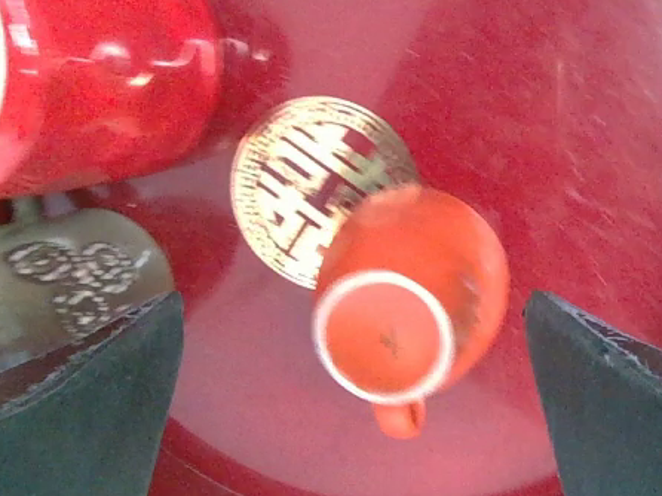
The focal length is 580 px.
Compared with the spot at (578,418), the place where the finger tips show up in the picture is higher.
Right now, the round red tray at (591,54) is 10.7 centimeters from the gripper tips.
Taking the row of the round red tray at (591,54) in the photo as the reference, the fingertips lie below it.
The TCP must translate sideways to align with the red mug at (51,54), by 7.3 centimeters to the left.
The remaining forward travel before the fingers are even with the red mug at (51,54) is 4.1 centimeters.
